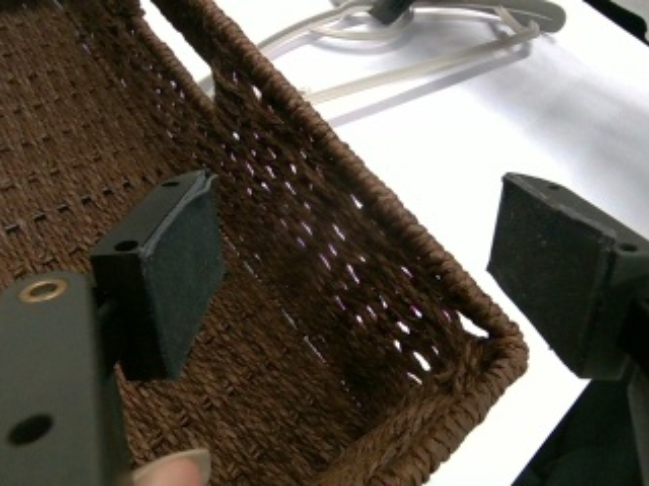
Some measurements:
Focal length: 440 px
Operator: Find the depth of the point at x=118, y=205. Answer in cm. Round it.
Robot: 24cm
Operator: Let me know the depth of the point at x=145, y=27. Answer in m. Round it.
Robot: 0.23m
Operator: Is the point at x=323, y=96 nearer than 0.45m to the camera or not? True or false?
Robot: true
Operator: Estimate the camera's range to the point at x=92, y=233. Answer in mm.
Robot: 229mm
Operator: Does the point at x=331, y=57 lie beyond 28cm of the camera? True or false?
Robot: true
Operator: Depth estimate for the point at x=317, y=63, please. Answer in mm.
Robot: 351mm
